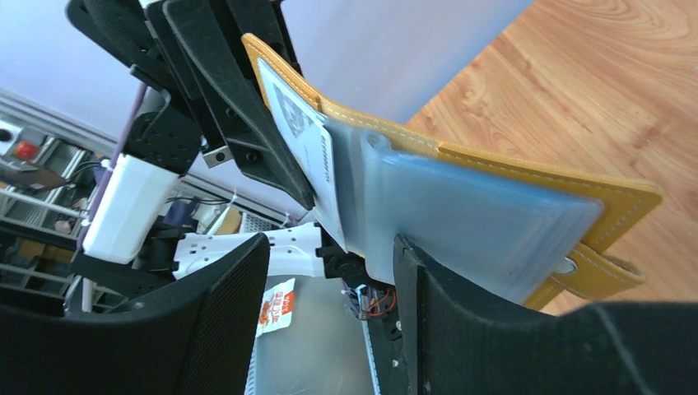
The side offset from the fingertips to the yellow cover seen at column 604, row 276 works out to 10 centimeters to the right.
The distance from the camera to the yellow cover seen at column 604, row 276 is 12 centimeters.
